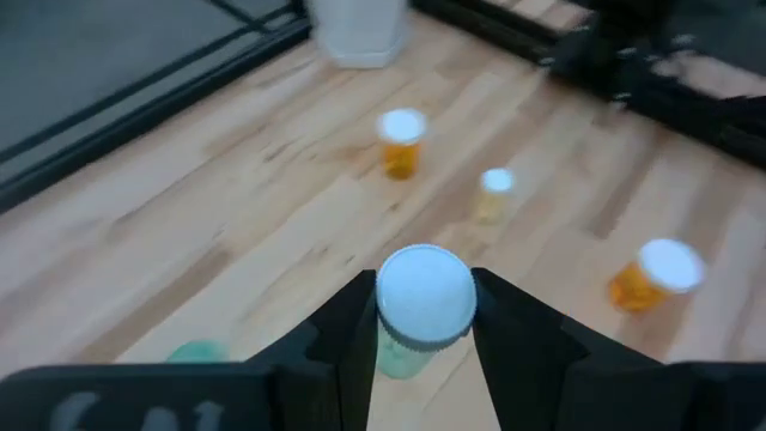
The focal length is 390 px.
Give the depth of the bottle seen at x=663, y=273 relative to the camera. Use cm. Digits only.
30.6

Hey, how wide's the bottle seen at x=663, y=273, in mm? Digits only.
45

